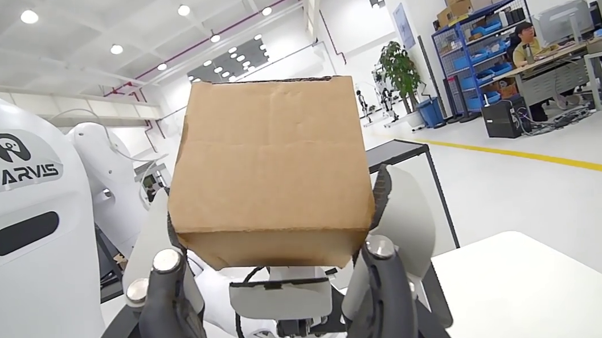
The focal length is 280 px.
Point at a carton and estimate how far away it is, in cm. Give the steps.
Pixel: (270, 170)
Edges: (172, 180), (368, 169)
Span in the image = sqrt((368 - 172)^2 + (180 - 169)^2) = 196 px
True span ≈ 7.3 cm
Depth = focal length * true span / span in the image = 280 * 7.3 / 196 = 10.4 cm
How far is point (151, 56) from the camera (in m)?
5.83
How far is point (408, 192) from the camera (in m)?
0.10
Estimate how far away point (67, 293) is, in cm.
28.2
